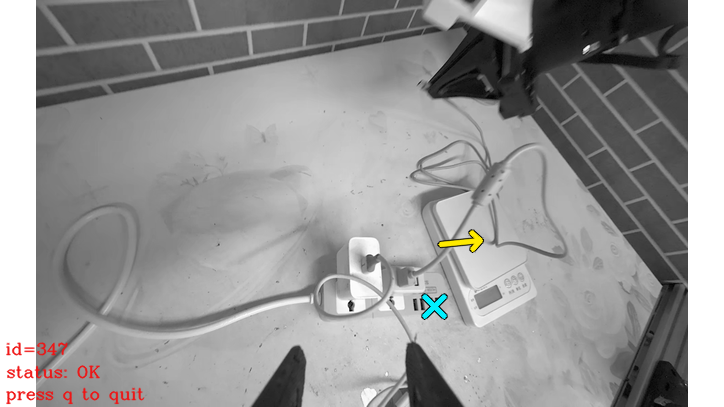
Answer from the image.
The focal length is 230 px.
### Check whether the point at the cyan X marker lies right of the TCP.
yes

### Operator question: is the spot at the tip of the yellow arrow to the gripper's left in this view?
no

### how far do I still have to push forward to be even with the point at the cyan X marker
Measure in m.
0.143 metres

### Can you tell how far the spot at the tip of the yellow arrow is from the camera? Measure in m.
0.329 metres

